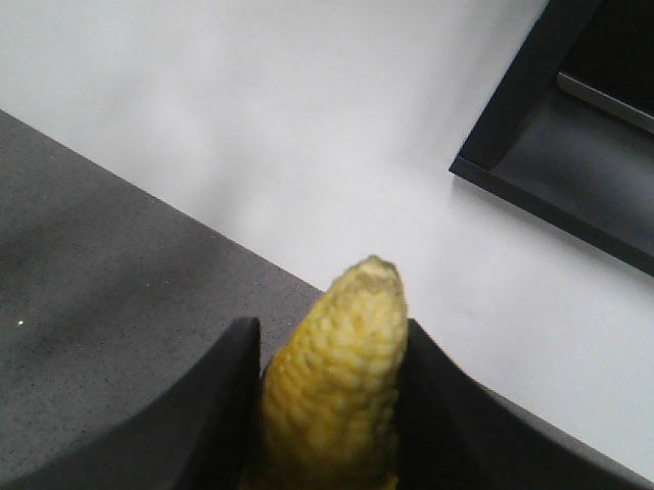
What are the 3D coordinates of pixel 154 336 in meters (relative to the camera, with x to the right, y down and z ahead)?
(-0.216, 0.132, 0.636)

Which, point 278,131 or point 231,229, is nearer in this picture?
point 278,131

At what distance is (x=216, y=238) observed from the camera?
78.7cm

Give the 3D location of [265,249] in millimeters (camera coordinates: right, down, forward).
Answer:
(-96, 29, 778)

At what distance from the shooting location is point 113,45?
2.249ft

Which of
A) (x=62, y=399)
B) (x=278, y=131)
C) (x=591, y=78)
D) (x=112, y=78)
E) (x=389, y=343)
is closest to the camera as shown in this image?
(x=389, y=343)

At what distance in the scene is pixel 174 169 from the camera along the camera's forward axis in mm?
766

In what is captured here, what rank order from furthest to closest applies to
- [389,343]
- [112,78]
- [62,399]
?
[112,78], [62,399], [389,343]

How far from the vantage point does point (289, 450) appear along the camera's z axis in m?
0.097

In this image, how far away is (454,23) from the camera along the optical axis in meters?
0.503

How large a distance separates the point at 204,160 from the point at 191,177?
44mm

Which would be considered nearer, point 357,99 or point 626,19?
point 626,19

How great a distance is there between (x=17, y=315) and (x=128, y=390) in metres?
0.163

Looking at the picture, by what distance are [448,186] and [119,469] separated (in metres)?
0.569

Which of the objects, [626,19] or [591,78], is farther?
[591,78]

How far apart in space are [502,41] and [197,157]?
0.438 m

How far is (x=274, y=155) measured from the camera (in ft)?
2.220

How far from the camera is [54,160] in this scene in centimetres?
80.2

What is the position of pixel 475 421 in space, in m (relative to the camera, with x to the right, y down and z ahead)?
(0.022, 0.028, 0.075)

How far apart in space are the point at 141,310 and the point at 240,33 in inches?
14.57

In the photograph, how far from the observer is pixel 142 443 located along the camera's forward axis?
0.217 feet

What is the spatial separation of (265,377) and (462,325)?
634 millimetres

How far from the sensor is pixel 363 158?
2.051ft
